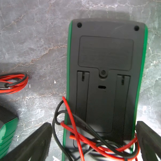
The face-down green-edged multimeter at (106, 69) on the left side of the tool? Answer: no
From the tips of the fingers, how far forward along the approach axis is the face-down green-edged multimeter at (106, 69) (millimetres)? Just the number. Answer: 24
